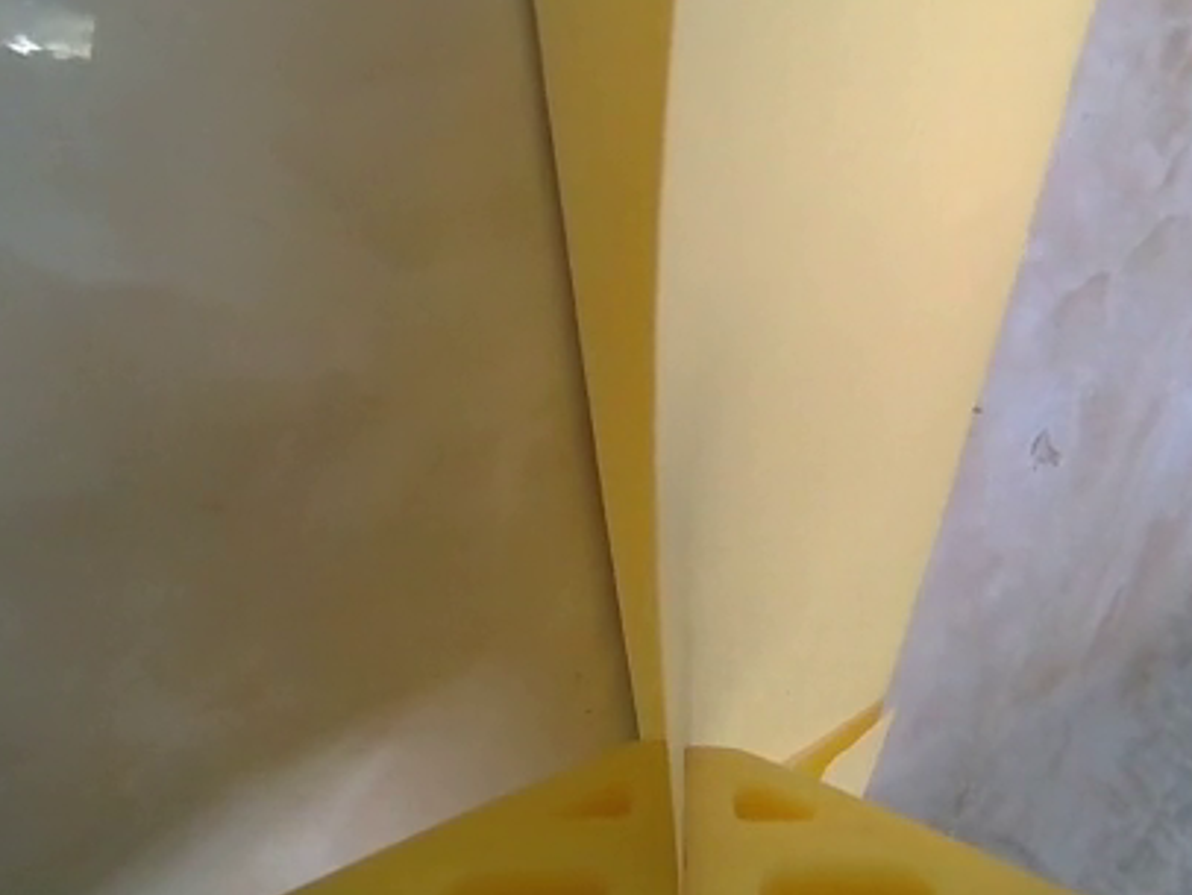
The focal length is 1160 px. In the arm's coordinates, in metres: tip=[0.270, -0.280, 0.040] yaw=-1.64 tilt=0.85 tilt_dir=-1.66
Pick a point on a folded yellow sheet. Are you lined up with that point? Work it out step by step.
Folded yellow sheet: pixel (829, 256)
Going straight down, the gripper lands at: (482, 663)
Offset right in the image ≈ 0.047 m
Offset up in the image ≈ 0.028 m
Image right, in the arm's axes = (cos(yaw), sin(yaw)) = (cos(-1.64), sin(-1.64)) = (-0.069, -0.998)
Image up, in the arm's axes = (-sin(yaw), cos(yaw)) = (0.998, -0.069)
Move = offset right × image right + offset up × image up = 0.047 × (-0.069, -0.998) + 0.028 × (0.998, -0.069) = (0.025, -0.049) m
Target = tip + move = (0.270, -0.280) + (0.025, -0.049) = (0.295, -0.329) m
Length of the move = √(0.025² + (-0.049)²) = 0.055 m
Lined up (within 0.02 m)? 0.055 ≥ 0.02, so no
